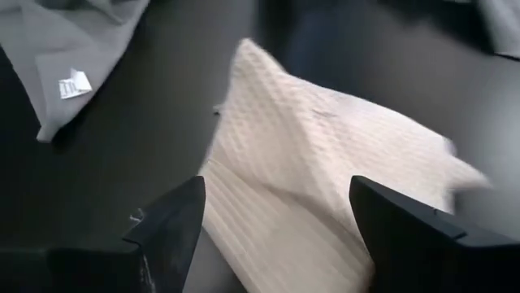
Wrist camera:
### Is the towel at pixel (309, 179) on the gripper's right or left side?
right

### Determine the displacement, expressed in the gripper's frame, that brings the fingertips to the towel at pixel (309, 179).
right 2.7 cm; down 3.5 cm; forward 7.9 cm

